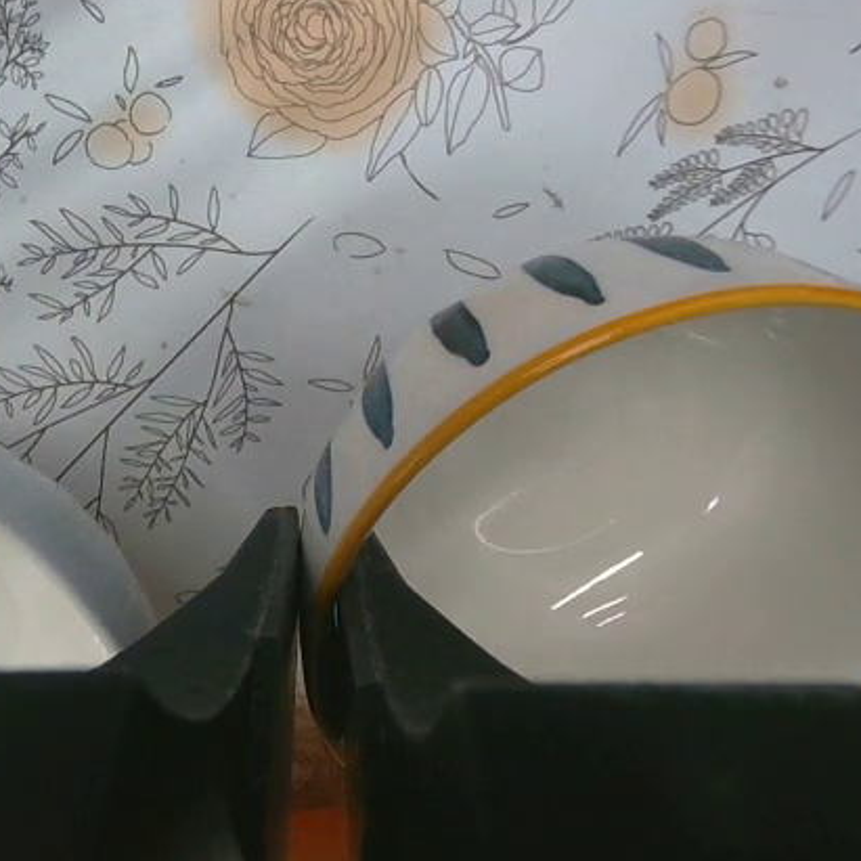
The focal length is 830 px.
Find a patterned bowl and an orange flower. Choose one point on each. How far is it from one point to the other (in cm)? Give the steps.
Patterned bowl: pixel (669, 457), depth ≈ 15.9 cm
Orange flower: pixel (321, 15), depth ≈ 16.0 cm
Difference in the image plane ≈ 11.0 cm
Depth difference = 16.0 − 15.9 = 0.1 cm
Straight-line distance = √(difference in the image plane² + depth difference²) = √(11.0² + 0.1²) = 11.0 cm
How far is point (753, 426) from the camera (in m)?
0.150
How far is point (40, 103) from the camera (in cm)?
16.3
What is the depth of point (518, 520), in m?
0.169
